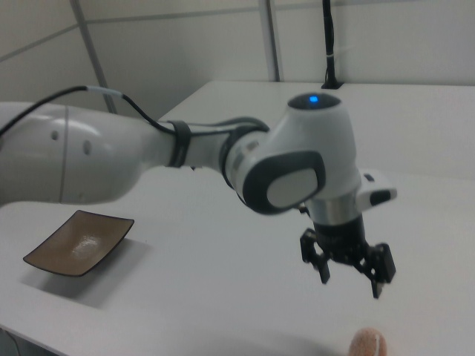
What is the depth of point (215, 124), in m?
0.67
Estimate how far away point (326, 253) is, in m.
0.72
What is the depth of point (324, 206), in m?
0.63
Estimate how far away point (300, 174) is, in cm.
56.2
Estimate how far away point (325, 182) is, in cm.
60.3
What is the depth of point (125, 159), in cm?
49.4
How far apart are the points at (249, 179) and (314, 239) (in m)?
0.23
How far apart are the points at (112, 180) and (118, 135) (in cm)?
5.0
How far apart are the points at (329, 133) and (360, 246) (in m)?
0.21
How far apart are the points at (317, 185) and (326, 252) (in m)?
0.18
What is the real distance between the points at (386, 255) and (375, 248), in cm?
1.8
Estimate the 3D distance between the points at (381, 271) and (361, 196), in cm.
13.4
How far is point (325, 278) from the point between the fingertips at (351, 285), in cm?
4.5
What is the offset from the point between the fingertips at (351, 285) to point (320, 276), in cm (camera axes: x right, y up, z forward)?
-4.9, 1.2, 2.1
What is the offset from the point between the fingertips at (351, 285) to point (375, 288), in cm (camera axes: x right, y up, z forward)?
2.7, 0.7, -4.7
